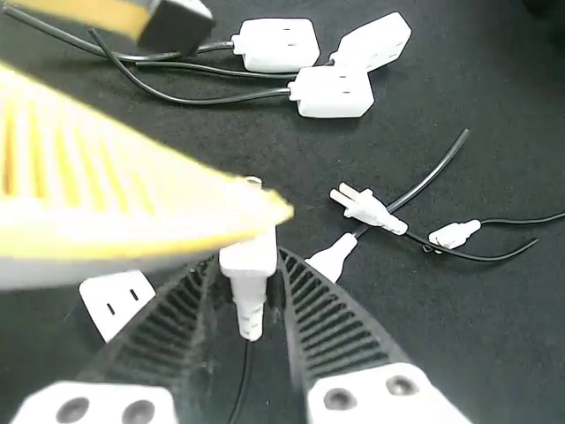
Comparing how far the spot at x=522, y=40 and the white plug at x=248, y=288 are from the camera, the farther is the spot at x=522, y=40.
Of the spot at x=140, y=26 and the spot at x=102, y=376, the camera is closer to the spot at x=102, y=376.
Subtracting the depth of the spot at x=203, y=21 from that of the spot at x=258, y=110 gives 16.4 centimeters.
The spot at x=184, y=62 appears at a camera distance of 25.7 centimeters.
The photo places the spot at x=263, y=255 at a depth of 10.7 centimeters.
